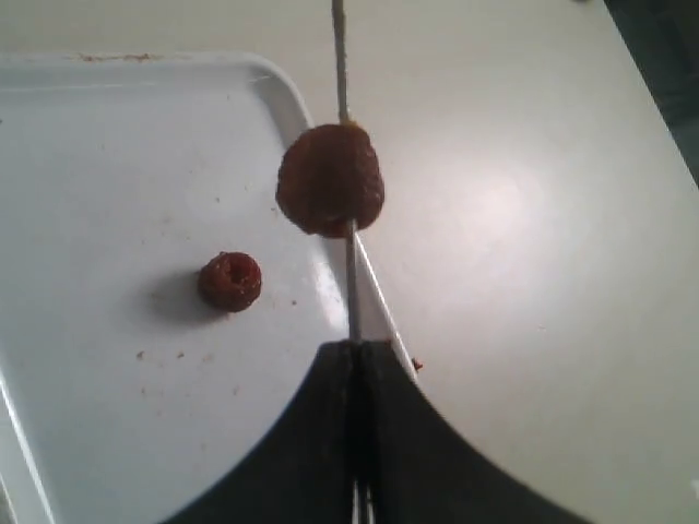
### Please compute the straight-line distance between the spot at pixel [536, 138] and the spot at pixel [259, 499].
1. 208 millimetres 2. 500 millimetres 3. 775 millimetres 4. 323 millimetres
2

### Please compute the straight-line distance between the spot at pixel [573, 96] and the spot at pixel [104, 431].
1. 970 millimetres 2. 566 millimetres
2

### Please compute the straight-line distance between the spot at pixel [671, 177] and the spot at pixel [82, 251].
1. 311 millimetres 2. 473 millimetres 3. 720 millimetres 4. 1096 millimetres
3

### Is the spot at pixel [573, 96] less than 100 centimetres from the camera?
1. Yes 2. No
1

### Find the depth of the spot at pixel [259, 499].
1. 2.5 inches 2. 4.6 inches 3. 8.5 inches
1

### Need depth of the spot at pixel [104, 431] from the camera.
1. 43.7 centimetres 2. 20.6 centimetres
2

